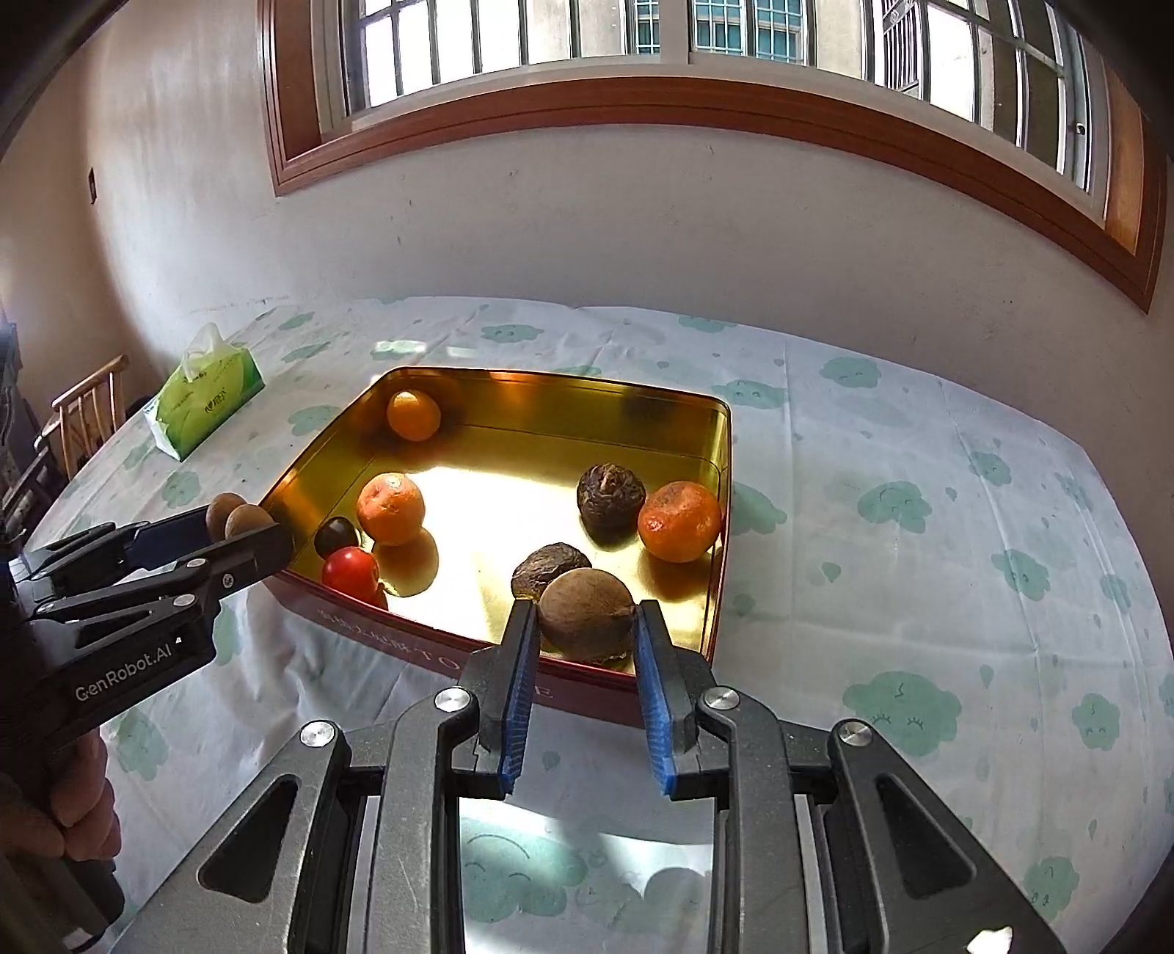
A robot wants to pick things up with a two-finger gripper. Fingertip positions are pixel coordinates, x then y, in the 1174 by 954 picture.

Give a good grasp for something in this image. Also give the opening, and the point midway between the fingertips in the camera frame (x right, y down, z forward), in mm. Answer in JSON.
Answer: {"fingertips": [[352, 549], [443, 503]], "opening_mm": 60, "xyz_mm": [-106, 16, 243]}

